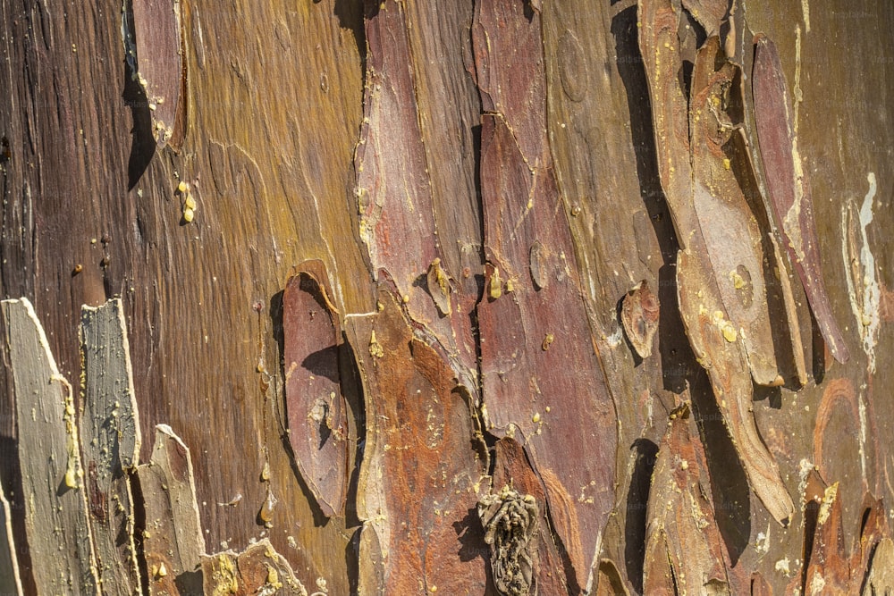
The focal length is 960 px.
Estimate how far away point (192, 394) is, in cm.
23.9
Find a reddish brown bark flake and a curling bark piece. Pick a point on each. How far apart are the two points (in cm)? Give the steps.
Reddish brown bark flake: pixel (789, 186), depth ~ 24.5 cm
Curling bark piece: pixel (315, 386), depth ~ 23.8 cm
Gap in the image plane ~ 13.0 cm
Depth gap = 24.5 - 23.8 = 0.7 cm
Distance = sqrt(gap in the image plane**2 + depth gap**2) = sqrt(13.0**2 + 0.7**2) = 13.0 cm
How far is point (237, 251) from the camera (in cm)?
23.5
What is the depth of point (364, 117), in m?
0.235
